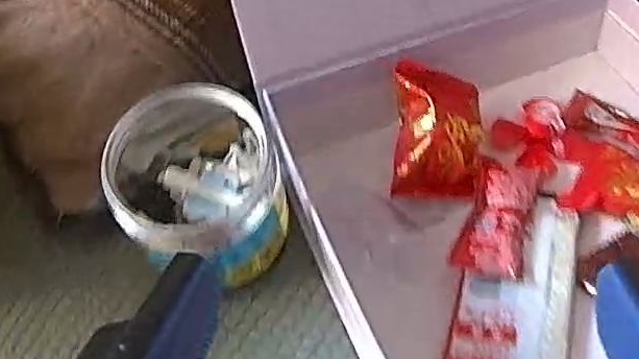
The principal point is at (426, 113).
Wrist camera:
Relative to the camera, where is the red sachet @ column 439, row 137? Axes are x right, y down, z forward; units are inches.

0.6, 1.0, 12.5

